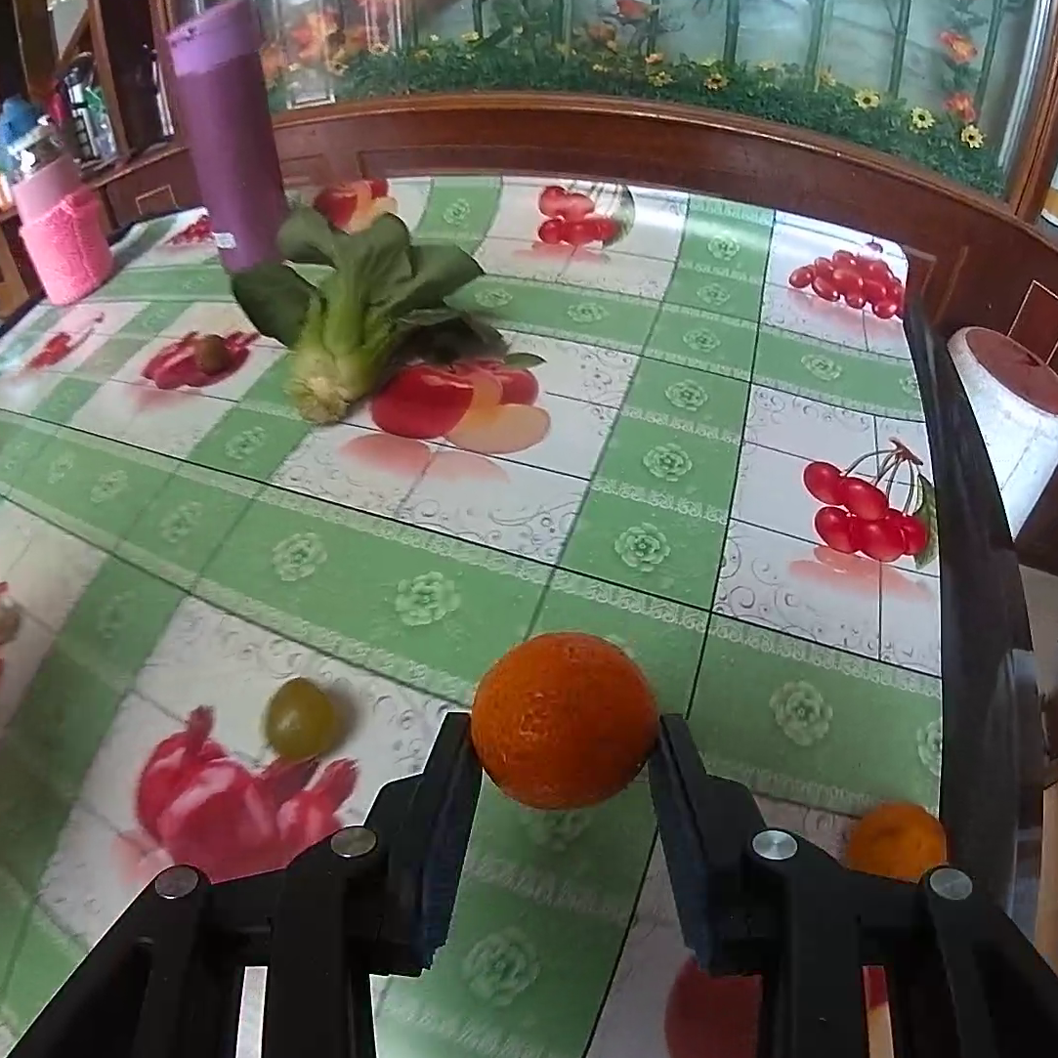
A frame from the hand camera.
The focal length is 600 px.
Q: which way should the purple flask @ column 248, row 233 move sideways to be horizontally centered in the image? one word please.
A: Right
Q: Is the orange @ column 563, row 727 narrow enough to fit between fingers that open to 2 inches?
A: Yes
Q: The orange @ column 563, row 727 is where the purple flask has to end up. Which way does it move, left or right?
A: Right
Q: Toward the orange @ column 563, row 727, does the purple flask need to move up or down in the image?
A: Down
